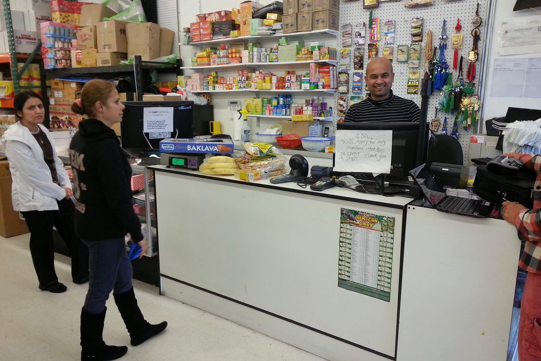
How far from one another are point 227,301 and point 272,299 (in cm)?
39

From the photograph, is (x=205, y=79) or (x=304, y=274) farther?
(x=205, y=79)

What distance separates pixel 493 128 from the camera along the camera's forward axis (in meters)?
3.49

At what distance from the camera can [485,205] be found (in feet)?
6.10

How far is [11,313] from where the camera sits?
9.50ft

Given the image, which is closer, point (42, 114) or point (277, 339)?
point (277, 339)

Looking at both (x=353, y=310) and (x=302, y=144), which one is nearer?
(x=353, y=310)

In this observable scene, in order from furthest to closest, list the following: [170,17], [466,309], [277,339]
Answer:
[170,17] > [277,339] > [466,309]

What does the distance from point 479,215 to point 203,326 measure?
1824mm

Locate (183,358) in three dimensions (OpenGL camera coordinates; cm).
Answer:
(-50, -102, -236)

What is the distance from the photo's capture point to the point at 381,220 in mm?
1989

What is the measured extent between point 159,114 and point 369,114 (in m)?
1.59

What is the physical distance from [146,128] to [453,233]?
7.49 ft

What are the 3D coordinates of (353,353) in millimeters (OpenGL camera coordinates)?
(443, -918, -2191)

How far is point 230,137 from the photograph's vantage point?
3584mm

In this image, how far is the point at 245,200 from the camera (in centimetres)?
248

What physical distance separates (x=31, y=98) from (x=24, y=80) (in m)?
3.65

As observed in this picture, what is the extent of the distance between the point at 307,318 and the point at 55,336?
1.61 m

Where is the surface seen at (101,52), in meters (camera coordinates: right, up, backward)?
(-2.23, 1.68, -5.43)

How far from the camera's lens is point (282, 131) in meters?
4.57

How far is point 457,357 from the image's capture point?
1847 mm

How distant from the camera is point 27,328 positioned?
2699 mm

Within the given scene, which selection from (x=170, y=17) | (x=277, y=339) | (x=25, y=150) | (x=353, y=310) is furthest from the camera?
(x=170, y=17)
